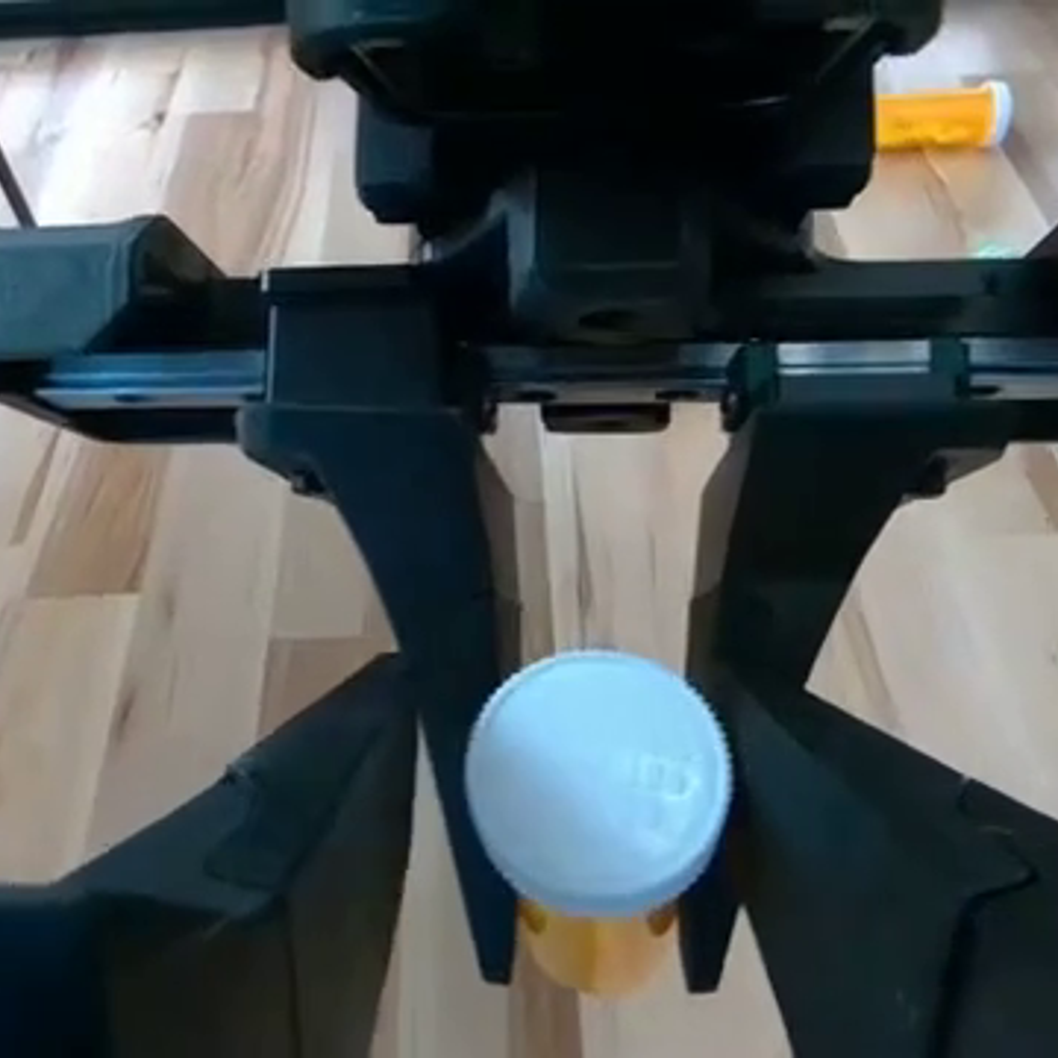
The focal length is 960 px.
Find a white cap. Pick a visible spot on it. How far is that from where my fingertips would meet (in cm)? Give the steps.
Where the fingertips would meet: at (579, 703), depth ~ 11.0 cm
White cap: at (601, 792), depth ~ 8.3 cm
Forward = object depth - fingertip depth = 8.3 - 11.0 = -2.7 cm
Right of the fingertips ~ -0.1 cm
Down from the fingertips ~ 0.3 cm
Distance = sqrt(forward**2 + right**2 + down**2) = sqrt((-2.7)**2 + (-0.1)**2 + 0.3**2) = 2.7 cm
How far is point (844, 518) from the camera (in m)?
0.115
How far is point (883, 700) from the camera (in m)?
0.270
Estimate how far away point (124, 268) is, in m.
0.106
